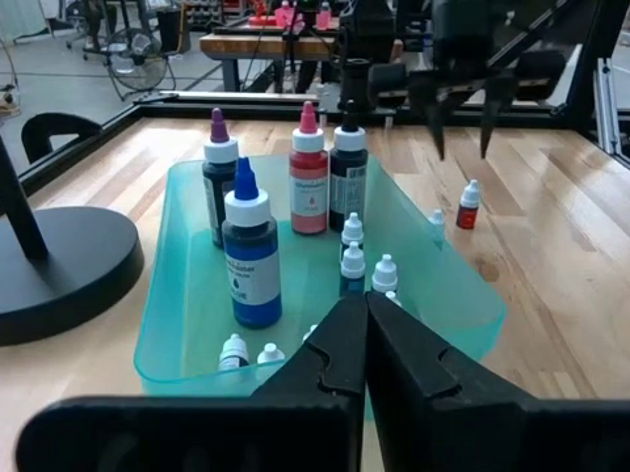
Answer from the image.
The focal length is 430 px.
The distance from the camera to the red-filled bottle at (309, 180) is 37.4 centimetres.
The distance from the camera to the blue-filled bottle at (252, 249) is 25.8 centimetres.
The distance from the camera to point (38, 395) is 25.4 centimetres.
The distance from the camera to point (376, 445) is 22.3 centimetres.
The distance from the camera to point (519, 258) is 36.9 centimetres.
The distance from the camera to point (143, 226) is 42.1 centimetres.
